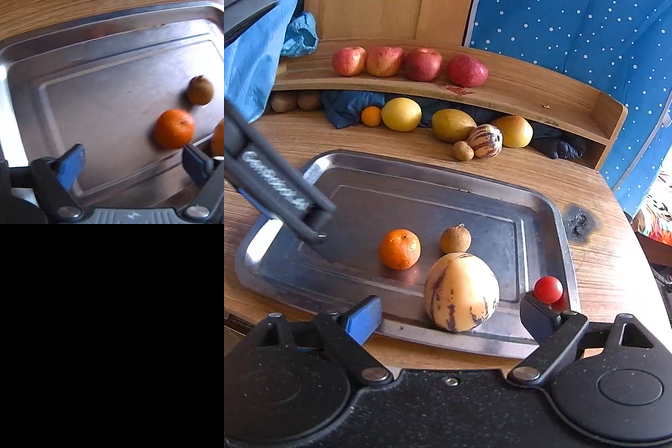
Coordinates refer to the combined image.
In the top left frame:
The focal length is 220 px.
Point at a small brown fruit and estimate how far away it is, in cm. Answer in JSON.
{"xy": [200, 90], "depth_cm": 19.5}
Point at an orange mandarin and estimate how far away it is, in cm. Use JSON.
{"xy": [174, 129], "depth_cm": 16.9}
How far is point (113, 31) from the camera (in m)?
0.218
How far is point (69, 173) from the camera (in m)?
0.105
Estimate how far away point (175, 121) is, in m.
0.171
